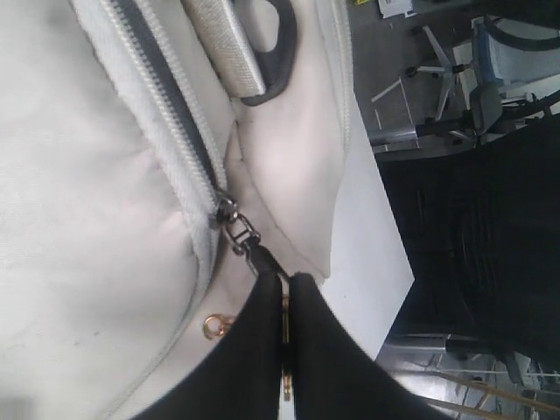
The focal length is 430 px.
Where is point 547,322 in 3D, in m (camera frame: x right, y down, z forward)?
(0.511, 0.251, 0.829)

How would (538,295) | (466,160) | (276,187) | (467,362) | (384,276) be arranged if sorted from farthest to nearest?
(467,362) → (466,160) → (538,295) → (384,276) → (276,187)

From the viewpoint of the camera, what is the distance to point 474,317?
944 millimetres

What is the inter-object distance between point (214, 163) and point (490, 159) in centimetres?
92.0

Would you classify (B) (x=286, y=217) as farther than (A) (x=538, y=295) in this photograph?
No

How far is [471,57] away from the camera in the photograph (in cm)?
328.2

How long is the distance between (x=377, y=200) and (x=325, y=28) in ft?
1.576

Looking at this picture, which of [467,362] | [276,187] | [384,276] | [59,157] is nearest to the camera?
[59,157]

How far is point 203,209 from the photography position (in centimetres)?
15.2

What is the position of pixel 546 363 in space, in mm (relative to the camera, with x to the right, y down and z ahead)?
(542, 350, 880)

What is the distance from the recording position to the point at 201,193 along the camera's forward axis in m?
0.151

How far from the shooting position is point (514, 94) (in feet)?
10.285

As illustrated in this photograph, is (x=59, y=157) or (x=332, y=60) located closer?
(x=59, y=157)

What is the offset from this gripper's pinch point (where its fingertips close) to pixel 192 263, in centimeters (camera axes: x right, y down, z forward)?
(-3.2, -0.6, 3.4)

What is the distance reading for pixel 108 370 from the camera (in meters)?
0.137

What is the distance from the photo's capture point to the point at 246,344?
81mm

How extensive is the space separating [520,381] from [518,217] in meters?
0.448

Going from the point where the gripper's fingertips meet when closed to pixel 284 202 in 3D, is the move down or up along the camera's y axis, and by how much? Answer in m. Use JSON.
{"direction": "up", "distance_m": 0.027}

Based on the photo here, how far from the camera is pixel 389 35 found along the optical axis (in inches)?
112.27

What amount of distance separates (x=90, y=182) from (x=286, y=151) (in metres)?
0.071

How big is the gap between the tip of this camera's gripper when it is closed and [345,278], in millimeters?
407

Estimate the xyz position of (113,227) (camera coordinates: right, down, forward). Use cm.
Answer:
(-4.9, 1.1, 12.9)

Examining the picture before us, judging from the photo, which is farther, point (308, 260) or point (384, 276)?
point (384, 276)

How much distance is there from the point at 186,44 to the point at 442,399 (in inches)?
124.23

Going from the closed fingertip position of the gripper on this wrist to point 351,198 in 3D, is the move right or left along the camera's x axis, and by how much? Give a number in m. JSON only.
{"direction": "right", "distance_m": 0.091}

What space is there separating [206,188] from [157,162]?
0.020m

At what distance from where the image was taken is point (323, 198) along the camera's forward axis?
17.1cm
